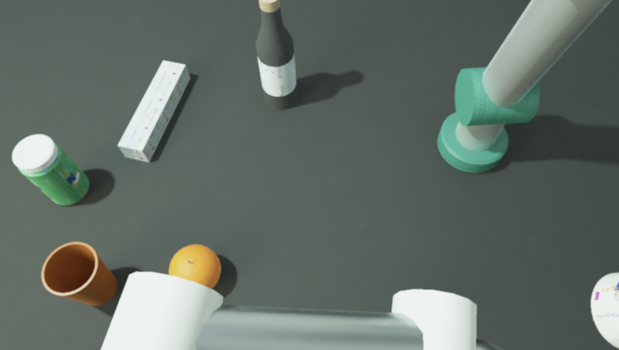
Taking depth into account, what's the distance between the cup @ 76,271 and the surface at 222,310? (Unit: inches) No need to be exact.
17

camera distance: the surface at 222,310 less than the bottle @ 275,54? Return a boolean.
True

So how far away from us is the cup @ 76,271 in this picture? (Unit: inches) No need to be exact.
27

